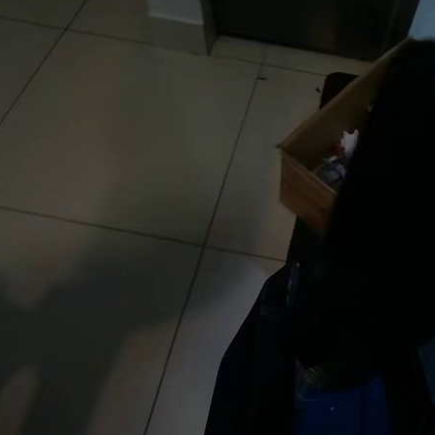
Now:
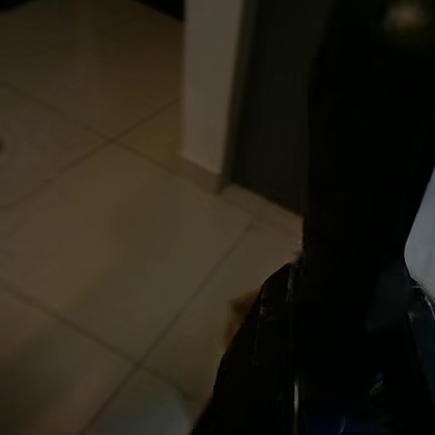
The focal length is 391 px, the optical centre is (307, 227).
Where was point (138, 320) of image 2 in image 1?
[185, 206]
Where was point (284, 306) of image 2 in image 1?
on the gripper
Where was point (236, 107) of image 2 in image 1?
out of view
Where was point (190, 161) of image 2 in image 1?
[163, 19]
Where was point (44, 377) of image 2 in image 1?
[118, 288]
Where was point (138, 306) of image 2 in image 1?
[178, 193]
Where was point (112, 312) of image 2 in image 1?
[154, 207]
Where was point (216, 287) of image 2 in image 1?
[249, 150]
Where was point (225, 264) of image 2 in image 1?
[249, 124]
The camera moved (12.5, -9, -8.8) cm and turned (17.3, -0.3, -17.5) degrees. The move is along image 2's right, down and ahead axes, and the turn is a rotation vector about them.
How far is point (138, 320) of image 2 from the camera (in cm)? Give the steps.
Match in image 1: (185, 206)
Lens distortion: small
Corrected for the turn = (185, 206) rotated by (-17.3, 0.3, 17.5) degrees = (179, 287)
Shift in x = 179 - 138 = 41 px
Pixels from centre = 179 - 307 = -128 px
Depth = (focal length * move right - pixels from centre * move ahead) / shift = (391 * 12.5 - (-128) * (-8.8)) / 41 = (4887.5 - 1126.4) / 41 = 3761.1 / 41 = 91.7 cm
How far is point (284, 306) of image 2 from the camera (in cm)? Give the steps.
Match in image 1: it moves with the camera, so can't triangulate
Estimated depth ~ 8.0 cm
